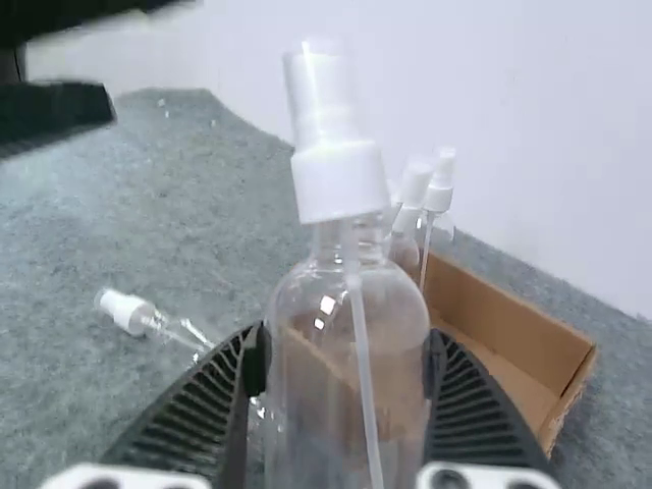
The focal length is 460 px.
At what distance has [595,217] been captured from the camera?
0.41 meters

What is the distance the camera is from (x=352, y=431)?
12.1cm

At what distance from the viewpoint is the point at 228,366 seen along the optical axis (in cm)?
10.8

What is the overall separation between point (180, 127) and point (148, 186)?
0.15m

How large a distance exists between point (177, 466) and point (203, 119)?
60.8cm

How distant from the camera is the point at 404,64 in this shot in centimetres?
47.3

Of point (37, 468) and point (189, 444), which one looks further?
point (37, 468)

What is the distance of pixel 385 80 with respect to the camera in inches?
19.41

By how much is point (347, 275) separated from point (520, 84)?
369 millimetres

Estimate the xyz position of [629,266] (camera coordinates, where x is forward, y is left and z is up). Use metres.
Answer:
(0.409, -0.260, -0.019)

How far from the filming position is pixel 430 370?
0.386 ft

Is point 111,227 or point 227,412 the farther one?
point 111,227

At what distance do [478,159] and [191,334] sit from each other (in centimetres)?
31.7

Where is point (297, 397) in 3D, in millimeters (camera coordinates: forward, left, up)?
(121, 10, -40)

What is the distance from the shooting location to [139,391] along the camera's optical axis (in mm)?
283

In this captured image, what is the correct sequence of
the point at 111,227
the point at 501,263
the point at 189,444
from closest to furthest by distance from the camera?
the point at 189,444
the point at 111,227
the point at 501,263

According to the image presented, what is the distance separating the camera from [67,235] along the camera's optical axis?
1.279 ft

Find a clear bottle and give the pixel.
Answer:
(346, 305)
